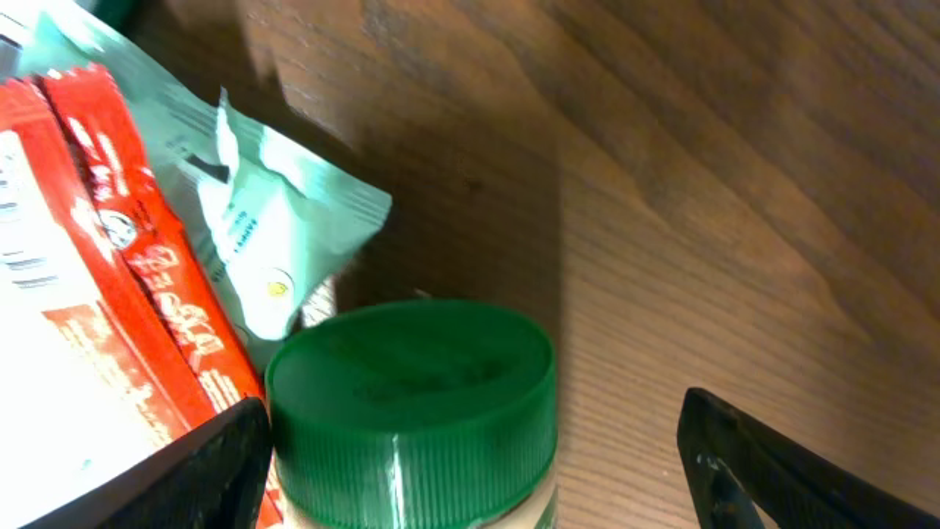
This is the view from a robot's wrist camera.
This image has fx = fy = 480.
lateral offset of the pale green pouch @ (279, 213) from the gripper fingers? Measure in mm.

left: 44 mm

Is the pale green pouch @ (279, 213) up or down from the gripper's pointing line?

up

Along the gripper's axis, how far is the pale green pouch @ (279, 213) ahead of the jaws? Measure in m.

0.036 m

